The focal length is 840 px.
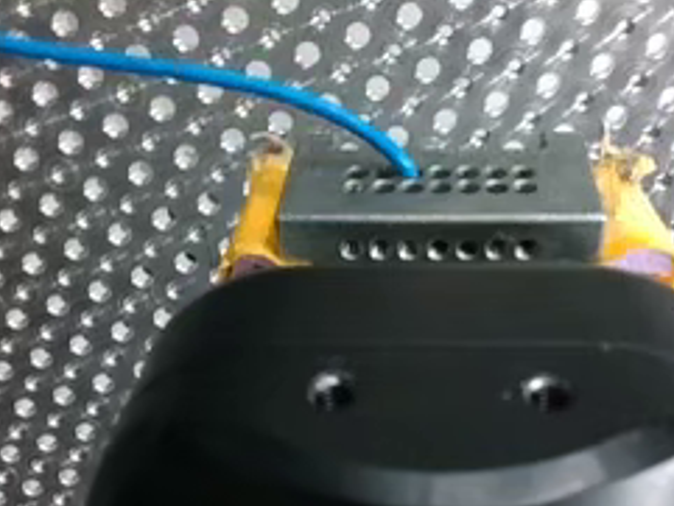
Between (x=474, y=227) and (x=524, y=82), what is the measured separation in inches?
7.46

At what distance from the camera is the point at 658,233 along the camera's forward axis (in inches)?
5.13

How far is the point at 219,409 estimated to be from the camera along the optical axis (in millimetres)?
89

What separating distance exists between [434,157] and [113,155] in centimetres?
22.3

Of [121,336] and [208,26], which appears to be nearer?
[208,26]

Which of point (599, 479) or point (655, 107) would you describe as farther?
point (655, 107)

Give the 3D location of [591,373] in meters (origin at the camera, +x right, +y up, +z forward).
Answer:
(0.027, -0.013, 0.088)

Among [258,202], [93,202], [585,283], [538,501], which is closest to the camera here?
[538,501]

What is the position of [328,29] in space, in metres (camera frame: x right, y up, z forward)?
(-0.003, 0.081, 0.306)

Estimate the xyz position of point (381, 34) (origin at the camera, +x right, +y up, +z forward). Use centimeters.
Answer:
(1.6, 7.9, 30.4)

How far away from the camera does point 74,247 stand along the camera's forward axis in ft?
1.18

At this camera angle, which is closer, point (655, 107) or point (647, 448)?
point (647, 448)

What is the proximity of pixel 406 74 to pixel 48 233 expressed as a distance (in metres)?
0.16

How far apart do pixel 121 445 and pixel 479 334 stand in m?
0.04

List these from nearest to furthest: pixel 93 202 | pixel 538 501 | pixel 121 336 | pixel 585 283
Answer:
pixel 538 501 < pixel 585 283 < pixel 93 202 < pixel 121 336

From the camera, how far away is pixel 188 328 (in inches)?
4.08

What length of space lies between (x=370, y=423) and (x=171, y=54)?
25.9cm

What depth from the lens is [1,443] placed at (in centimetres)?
40.1

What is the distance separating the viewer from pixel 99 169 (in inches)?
13.41

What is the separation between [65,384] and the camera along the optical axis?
38.4cm

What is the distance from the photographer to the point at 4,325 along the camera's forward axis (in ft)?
1.23

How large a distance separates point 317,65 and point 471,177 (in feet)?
0.60

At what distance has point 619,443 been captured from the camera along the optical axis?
0.263ft
